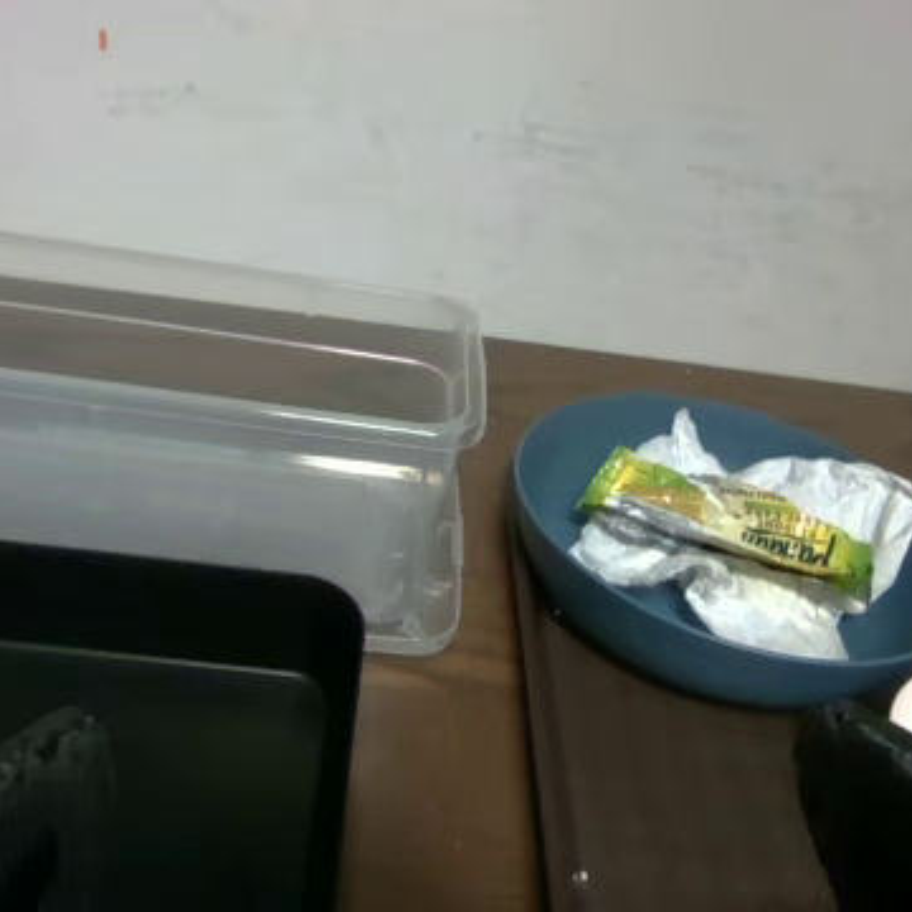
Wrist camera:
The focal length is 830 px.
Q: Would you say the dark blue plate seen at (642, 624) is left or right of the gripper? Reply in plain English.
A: right
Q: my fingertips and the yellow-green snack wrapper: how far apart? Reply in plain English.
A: Something like 33.2 centimetres.
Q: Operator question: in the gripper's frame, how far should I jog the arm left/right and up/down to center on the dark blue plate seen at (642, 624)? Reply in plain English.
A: Go 7.3 centimetres to the right and 12.3 centimetres down.
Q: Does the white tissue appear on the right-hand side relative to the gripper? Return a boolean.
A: True
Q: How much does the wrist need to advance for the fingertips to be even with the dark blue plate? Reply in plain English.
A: Approx. 18.3 centimetres.
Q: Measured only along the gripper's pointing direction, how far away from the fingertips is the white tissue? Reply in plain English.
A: About 22.5 centimetres, forward only.
